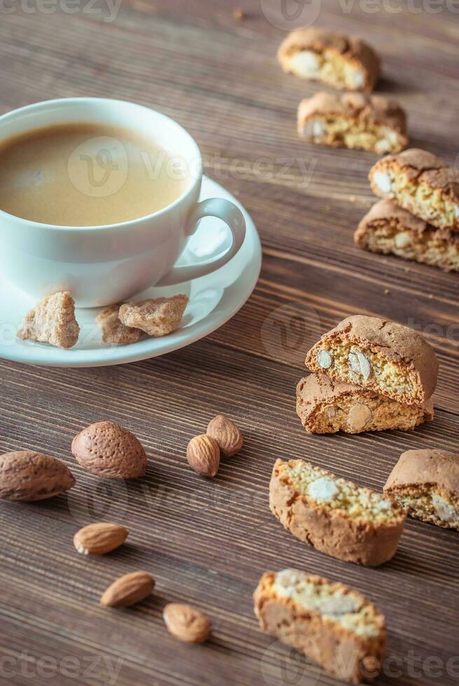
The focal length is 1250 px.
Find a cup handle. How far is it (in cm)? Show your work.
Location: (192, 226)
Edge pixels: (172, 285), (233, 203)
Size in pixels = sqrt((233 - 172)**2 + (285 - 203)**2) = 102 px
True size ~ 4.6 cm
Distance from the camera = focal length * true size / size in pixels = 1250 * 4.6 / 102 = 56.4 cm
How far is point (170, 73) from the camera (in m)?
0.764
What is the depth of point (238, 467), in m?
0.530
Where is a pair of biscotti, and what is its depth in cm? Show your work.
Location: (368, 378)
Edge pixels: (296, 399), (436, 360)
Size in pixels = sqrt((436 - 296)**2 + (399 - 360)**2) = 145 px
True size ~ 6.3 cm
Distance from the camera = focal length * true size / size in pixels = 1250 * 6.3 / 145 = 54.3 cm
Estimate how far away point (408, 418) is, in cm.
54.8
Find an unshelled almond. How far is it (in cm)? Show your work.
Location: (109, 451)
Edge pixels: (73, 438), (146, 465)
Size in pixels = sqrt((146 - 73)**2 + (465 - 438)**2) = 78 px
True size ~ 3.2 cm
Distance from the camera = focal length * true size / size in pixels = 1250 * 3.2 / 78 = 51.3 cm
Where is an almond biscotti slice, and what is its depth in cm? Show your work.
Location: (335, 513)
Edge pixels: (270, 481), (396, 545)
Size in pixels = sqrt((396 - 270)**2 + (545 - 481)**2) = 141 px
True size ~ 5.6 cm
Distance from the camera = focal length * true size / size in pixels = 1250 * 5.6 / 141 = 49.6 cm
